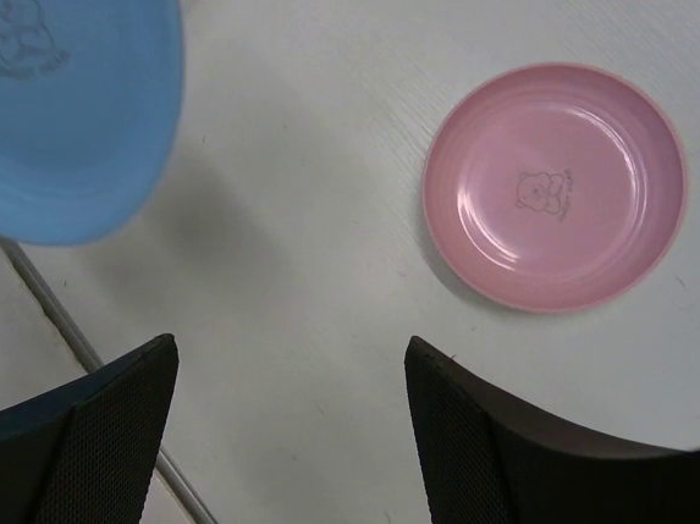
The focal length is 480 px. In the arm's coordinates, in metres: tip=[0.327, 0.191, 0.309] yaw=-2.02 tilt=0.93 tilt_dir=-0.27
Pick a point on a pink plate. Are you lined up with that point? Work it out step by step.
Pink plate: pixel (556, 192)
Going straight down, the gripper lands at: (377, 317)
Gap right in the image ≈ 0.153 m
Gap up in the image ≈ 0.109 m
Image right, in the arm's axes = (cos(yaw), sin(yaw)) = (cos(-2.02), sin(-2.02)) = (-0.434, -0.901)
Image up, in the arm's axes = (-sin(yaw), cos(yaw)) = (0.901, -0.434)
Move = gap right × image right + gap up × image up = 0.153 × (-0.434, -0.901) + 0.109 × (0.901, -0.434) = (0.032, -0.185) m
Goal = tip + move = (0.327, 0.191) + (0.032, -0.185) = (0.359, 0.006) m
Distance to move = √(0.032² + (-0.185)²) = 0.188 m
Lined up (within 0.02 m)? 0.188 ≥ 0.02, so no
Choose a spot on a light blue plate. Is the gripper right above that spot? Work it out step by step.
Light blue plate: pixel (50, 89)
Going straight down, the gripper lands at: (377, 317)
Gap right in the image ≈ -0.141 m
Gap up in the image ≈ 0.118 m
Image right, in the arm's axes = (cos(yaw), sin(yaw)) = (cos(-2.02), sin(-2.02)) = (-0.434, -0.901)
Image up, in the arm's axes = (-sin(yaw), cos(yaw)) = (0.901, -0.434)
Move = gap right × image right + gap up × image up = -0.141 × (-0.434, -0.901) + 0.118 × (0.901, -0.434) = (0.168, 0.076) m
Goal = tip + move = (0.327, 0.191) + (0.168, 0.076) = (0.495, 0.267) m
Distance to move = √(0.168² + 0.076²) = 0.184 m
Lined up (within 0.02 m)? 0.184 ≥ 0.02, so no
